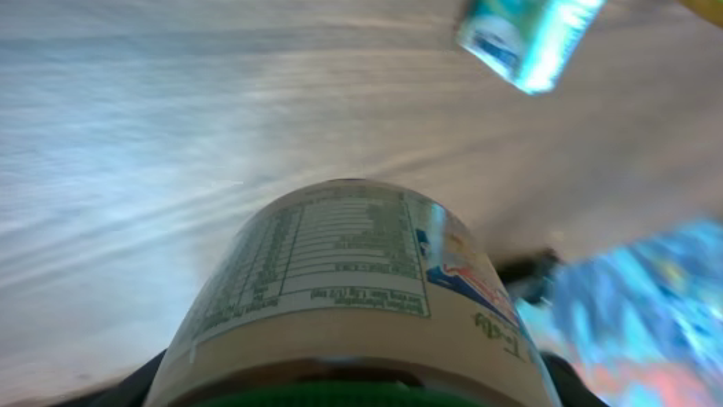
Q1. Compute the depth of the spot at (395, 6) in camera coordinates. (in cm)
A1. The depth is 22.4 cm.

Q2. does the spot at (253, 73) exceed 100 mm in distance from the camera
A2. yes

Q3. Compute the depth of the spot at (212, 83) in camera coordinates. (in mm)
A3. Roughly 209 mm from the viewpoint.

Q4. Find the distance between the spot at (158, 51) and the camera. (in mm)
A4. The spot at (158, 51) sits about 188 mm away.

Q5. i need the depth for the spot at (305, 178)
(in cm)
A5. About 28.2 cm.

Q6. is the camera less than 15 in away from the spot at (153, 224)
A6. yes

